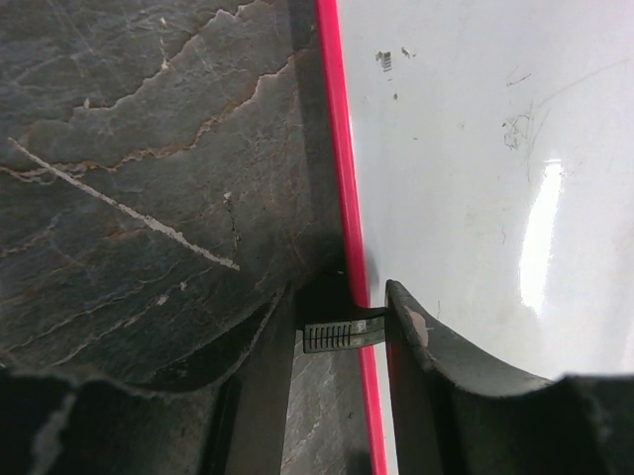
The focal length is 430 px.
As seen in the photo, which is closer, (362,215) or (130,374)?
(130,374)

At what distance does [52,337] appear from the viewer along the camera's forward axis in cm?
9.5

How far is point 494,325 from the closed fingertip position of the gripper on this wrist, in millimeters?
74

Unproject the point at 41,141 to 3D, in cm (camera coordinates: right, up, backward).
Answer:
(-5.4, 1.9, -8.8)

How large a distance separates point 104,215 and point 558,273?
0.170 meters

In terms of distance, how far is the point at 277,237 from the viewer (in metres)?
0.150

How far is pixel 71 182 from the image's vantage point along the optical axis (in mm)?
93

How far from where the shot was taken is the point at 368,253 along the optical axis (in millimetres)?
148

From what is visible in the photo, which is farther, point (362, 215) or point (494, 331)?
point (494, 331)

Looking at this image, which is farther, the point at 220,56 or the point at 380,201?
the point at 380,201

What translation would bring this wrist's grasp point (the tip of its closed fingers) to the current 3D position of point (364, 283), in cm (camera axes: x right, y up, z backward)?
(0.9, 0.3, -0.1)

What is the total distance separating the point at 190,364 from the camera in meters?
0.081

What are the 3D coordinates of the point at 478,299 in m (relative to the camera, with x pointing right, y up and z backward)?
(0.065, -0.025, -0.167)

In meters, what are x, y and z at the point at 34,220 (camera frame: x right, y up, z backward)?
(-0.057, 0.003, -0.089)

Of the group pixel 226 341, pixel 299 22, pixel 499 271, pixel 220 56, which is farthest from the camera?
pixel 499 271

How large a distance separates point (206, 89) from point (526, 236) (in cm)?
12.7

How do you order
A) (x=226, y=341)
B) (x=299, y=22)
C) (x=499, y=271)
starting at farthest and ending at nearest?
(x=499, y=271) > (x=299, y=22) > (x=226, y=341)

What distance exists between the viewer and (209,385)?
67 mm

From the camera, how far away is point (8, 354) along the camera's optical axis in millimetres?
89

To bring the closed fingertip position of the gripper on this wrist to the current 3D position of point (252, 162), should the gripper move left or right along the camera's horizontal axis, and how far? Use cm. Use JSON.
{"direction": "left", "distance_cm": 2.7}

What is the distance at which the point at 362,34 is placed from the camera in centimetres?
12.4

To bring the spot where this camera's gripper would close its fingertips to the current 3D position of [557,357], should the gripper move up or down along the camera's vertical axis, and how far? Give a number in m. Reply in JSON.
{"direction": "down", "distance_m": 0.038}

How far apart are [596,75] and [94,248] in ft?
0.550

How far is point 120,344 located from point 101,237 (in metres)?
0.028

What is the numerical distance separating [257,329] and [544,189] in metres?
0.121

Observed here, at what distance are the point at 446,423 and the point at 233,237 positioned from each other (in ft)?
0.295

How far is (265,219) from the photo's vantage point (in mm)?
144
